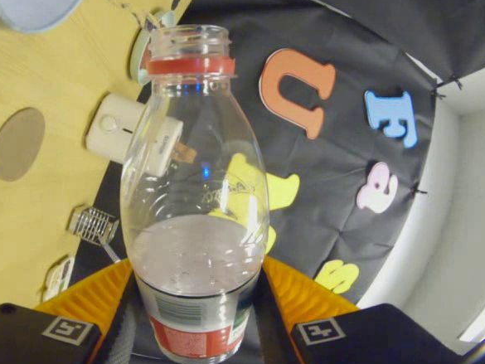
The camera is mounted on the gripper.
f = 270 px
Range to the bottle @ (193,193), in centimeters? 8.8 cm or so.
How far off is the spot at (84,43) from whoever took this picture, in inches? Roughly 10.8 in from the viewpoint.
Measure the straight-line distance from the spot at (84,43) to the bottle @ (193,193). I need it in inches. approx 13.6 in
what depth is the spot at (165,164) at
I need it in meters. Around 0.086 m.
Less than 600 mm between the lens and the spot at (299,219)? nope
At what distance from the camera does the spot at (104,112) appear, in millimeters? Estimated at 411 mm.
